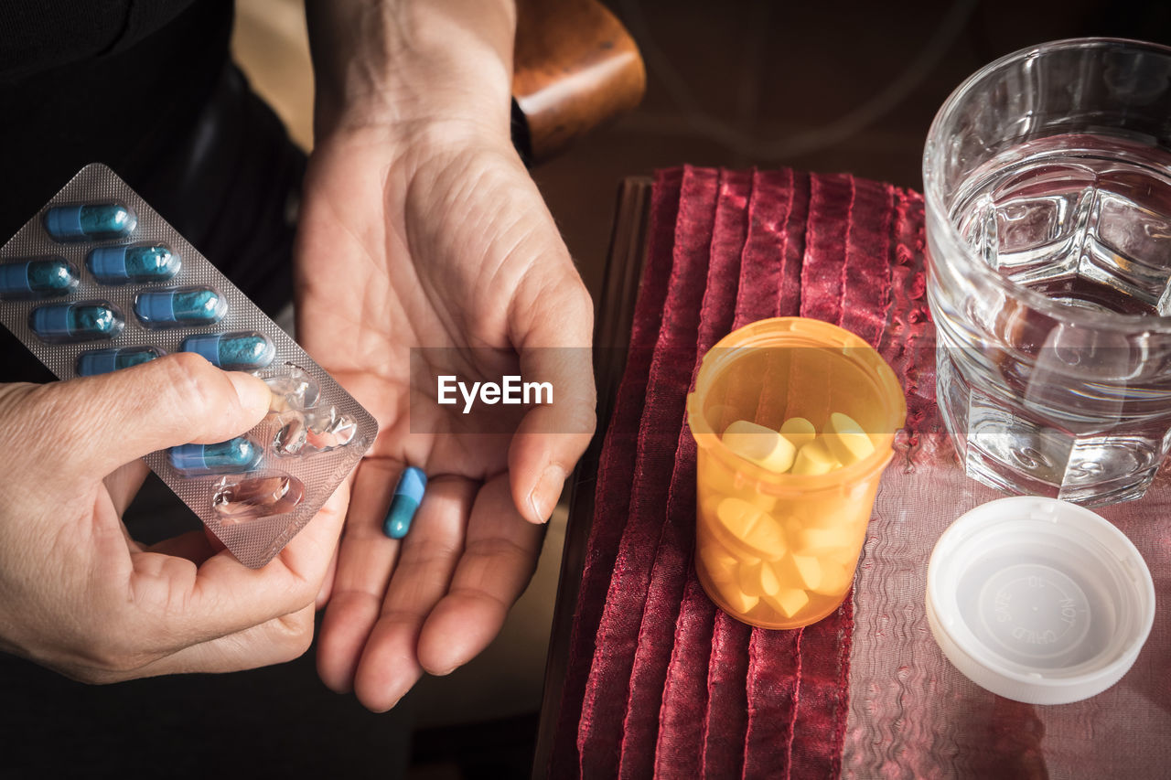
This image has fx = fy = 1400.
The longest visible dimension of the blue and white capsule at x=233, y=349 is 0.023 m.
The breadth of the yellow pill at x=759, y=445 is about 0.008 m.
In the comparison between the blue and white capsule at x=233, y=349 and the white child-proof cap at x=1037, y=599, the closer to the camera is the white child-proof cap.
